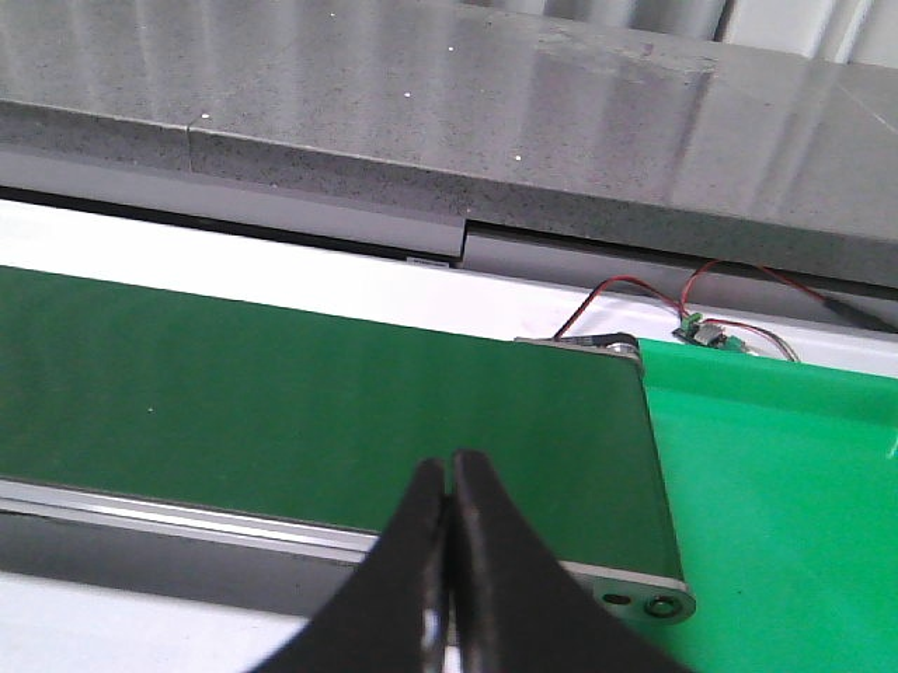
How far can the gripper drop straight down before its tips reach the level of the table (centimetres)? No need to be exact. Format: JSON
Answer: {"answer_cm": 22}
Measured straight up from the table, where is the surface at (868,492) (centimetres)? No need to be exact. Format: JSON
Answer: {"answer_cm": 0}
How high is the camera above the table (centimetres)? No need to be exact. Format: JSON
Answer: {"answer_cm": 32}
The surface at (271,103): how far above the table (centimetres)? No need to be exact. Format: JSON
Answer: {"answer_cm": 9}
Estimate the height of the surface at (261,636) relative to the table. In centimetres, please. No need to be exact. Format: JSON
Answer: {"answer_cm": 0}
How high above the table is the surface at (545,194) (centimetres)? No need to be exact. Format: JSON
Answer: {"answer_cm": 9}
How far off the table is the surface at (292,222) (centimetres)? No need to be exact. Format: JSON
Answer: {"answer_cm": 2}
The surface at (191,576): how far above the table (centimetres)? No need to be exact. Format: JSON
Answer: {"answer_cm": 2}
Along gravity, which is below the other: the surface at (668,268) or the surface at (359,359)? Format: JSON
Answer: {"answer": "surface at (668,268)"}
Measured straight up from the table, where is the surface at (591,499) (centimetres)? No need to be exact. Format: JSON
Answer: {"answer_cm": 7}
